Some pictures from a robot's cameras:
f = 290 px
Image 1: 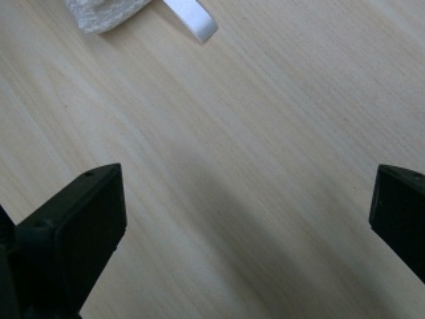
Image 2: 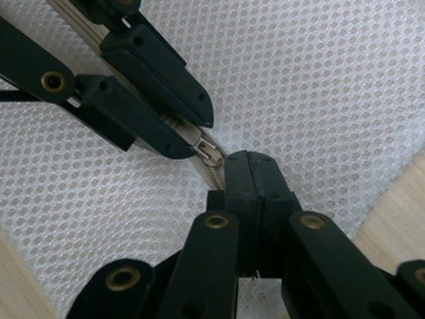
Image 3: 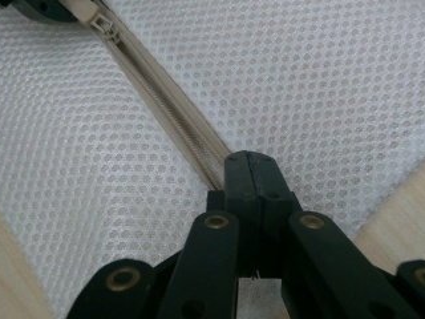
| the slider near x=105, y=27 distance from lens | 13.4 cm |
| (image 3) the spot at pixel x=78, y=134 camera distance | 11.0 cm |
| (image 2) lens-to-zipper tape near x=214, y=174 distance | 10.6 cm |
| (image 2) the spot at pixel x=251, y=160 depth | 9.1 cm |
